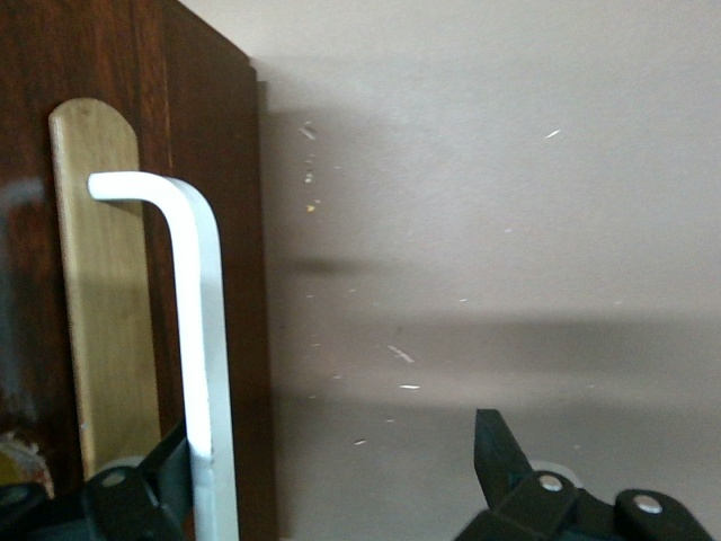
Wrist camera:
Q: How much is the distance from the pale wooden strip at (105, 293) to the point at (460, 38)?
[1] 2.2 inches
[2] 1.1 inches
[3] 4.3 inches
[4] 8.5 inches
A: [4]
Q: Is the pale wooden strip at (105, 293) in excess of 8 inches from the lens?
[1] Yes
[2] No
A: [2]
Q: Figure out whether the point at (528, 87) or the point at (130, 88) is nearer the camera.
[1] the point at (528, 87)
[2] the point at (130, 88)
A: [2]
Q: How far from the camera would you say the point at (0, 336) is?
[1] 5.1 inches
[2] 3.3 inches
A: [1]
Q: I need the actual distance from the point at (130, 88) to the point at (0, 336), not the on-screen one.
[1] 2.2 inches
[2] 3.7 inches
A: [2]
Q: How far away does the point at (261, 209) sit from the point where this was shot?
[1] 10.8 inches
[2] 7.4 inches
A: [1]
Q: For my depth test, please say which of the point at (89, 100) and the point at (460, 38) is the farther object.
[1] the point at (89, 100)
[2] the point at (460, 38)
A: [2]
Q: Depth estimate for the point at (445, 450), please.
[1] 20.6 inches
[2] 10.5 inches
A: [2]
